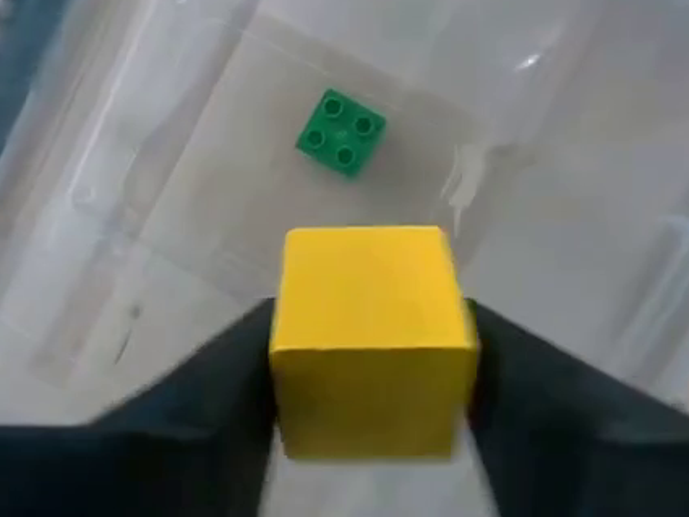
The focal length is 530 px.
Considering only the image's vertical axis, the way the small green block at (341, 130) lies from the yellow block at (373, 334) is up.
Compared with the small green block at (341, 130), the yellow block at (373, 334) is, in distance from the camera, closer.
